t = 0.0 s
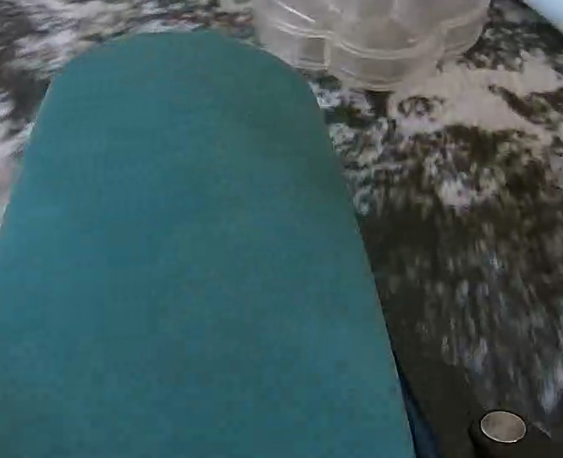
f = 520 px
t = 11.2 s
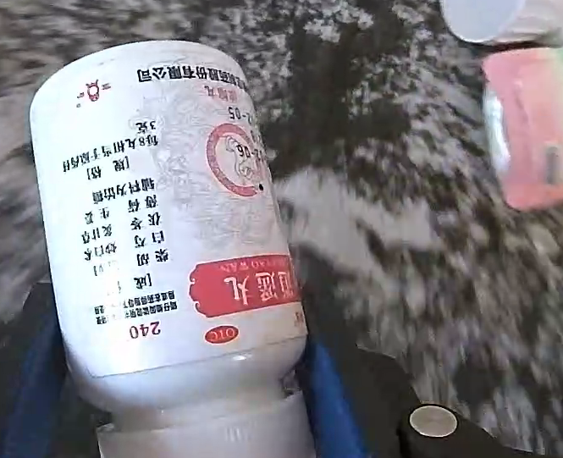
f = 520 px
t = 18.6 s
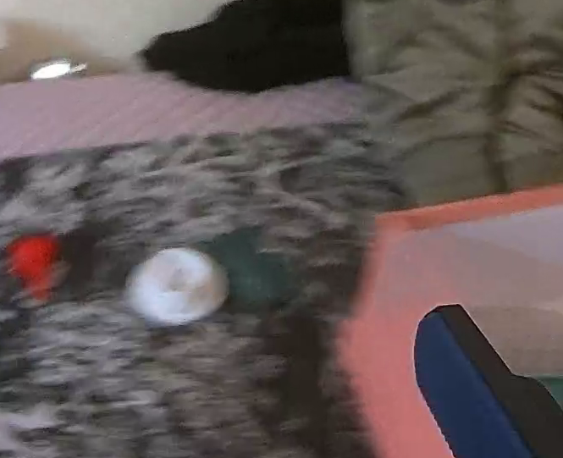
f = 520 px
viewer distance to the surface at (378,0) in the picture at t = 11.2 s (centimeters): 26.2
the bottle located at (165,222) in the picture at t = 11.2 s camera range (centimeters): 9.7
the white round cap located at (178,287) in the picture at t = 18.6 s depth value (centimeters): 42.9
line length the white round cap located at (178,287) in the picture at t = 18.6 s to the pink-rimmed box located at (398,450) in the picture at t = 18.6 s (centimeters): 19.8
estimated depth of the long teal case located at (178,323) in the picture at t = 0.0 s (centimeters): 8.5
